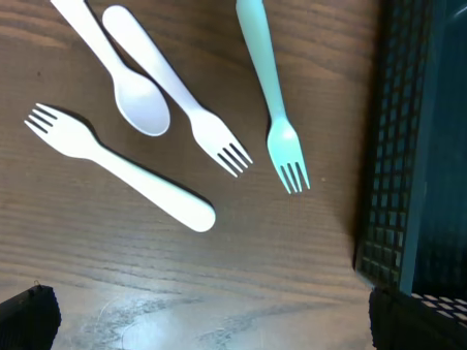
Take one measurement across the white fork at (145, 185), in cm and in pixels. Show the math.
Real size ≈ 15.9 cm
Edges: (32, 113), (211, 227)
Size in pixels = √((211 − 32)² + (227 − 113)²) = 212 px
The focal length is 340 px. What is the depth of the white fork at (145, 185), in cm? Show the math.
Depth = focal length × real size ÷ size in pixels = 340 × 15.9 ÷ 212 = 25.5 cm
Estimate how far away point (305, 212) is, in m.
0.268
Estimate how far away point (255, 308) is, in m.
0.263
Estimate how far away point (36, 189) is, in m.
0.248
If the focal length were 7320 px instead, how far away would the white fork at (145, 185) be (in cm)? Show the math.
Depth = focal length × real size ÷ size in pixels = 7320 × 15.9 ÷ 212 = 549.0 cm
